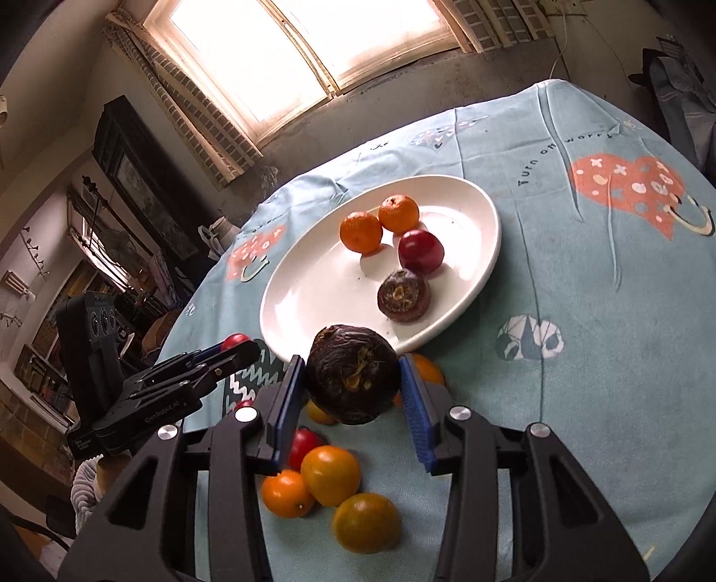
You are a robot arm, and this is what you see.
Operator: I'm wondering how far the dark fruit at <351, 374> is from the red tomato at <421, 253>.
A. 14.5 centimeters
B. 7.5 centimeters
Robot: A
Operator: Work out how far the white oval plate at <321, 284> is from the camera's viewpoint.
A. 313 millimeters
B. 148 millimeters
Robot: A
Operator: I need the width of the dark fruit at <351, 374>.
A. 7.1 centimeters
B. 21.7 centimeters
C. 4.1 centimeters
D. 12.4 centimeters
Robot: C
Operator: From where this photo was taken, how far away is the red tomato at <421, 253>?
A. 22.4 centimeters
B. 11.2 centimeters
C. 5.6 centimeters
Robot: A
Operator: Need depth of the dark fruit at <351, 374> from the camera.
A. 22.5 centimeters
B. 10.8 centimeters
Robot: B
